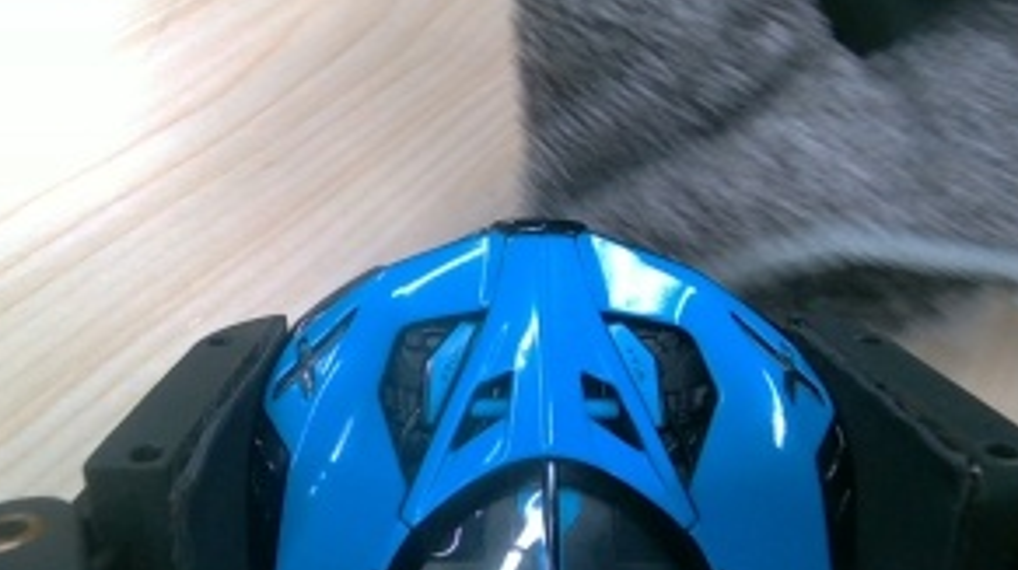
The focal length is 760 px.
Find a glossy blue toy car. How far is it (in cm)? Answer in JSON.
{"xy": [550, 501], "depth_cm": 7.0}
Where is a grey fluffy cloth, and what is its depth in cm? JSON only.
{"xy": [876, 187], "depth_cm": 15.6}
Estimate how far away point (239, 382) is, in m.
0.080
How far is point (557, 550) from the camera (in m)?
0.069
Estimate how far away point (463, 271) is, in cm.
8.4
